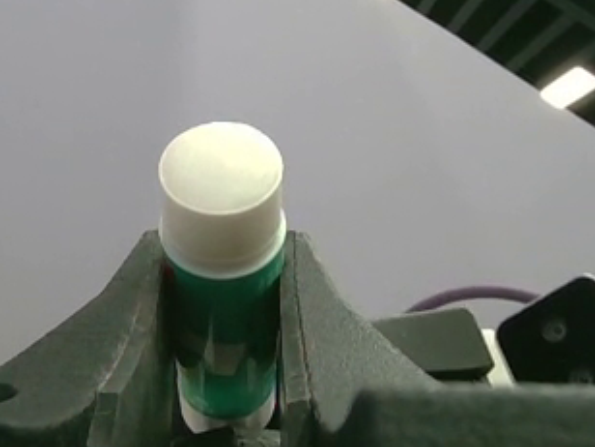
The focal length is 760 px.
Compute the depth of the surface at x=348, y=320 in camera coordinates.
Approx. 9.9 cm
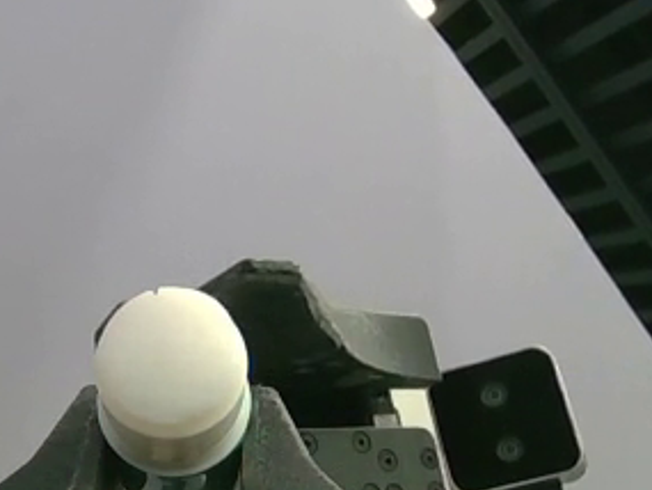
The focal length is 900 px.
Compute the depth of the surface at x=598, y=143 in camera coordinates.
Approx. 275.9 cm
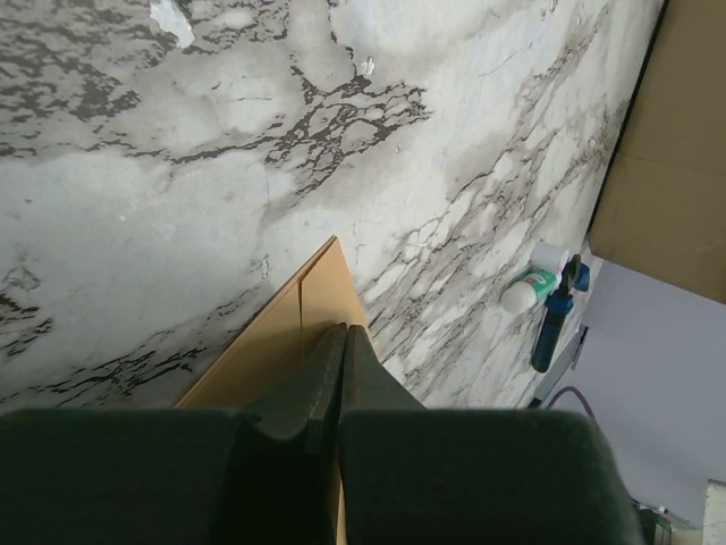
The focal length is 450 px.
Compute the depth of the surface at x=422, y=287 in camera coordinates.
Approx. 19.5 cm
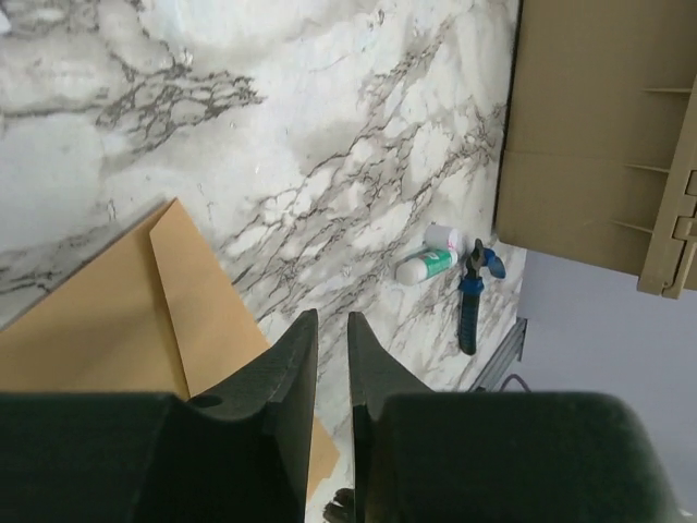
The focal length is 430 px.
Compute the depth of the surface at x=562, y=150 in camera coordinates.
Approx. 42.2 cm
